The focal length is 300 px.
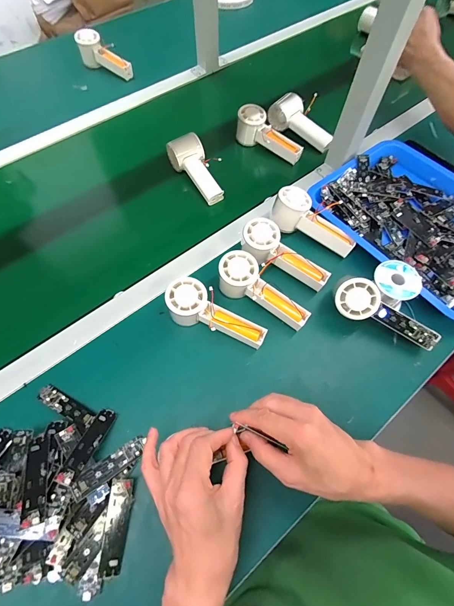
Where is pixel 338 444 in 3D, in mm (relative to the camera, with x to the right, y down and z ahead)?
(109, 137, 301)

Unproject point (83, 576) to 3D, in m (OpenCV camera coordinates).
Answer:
(-0.153, 0.292, 0.336)

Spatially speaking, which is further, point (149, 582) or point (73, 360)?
point (73, 360)

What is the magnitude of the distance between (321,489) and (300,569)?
134 mm

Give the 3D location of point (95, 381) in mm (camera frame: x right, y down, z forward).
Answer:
(-185, 110, 432)

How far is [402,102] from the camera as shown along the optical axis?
2.632 feet

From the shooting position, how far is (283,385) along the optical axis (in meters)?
0.434

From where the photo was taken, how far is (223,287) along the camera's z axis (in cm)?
47.7

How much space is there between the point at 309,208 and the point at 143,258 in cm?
71.9

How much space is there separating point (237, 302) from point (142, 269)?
0.694 m

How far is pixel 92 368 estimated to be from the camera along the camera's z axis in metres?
0.441

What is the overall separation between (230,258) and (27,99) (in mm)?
730

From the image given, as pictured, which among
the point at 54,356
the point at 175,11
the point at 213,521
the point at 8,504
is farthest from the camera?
the point at 175,11

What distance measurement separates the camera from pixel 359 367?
1.467ft

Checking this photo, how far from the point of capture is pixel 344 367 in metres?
0.447

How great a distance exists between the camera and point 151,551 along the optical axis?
0.359 m

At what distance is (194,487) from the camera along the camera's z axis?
0.902 feet

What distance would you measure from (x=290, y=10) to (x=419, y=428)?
5.890ft

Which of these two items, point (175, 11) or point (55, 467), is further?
point (175, 11)

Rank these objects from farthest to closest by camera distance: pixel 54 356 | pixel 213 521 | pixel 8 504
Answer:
pixel 54 356 → pixel 8 504 → pixel 213 521

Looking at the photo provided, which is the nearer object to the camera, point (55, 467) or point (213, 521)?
point (213, 521)

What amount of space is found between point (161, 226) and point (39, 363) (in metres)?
0.706

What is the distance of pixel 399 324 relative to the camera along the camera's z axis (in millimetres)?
429
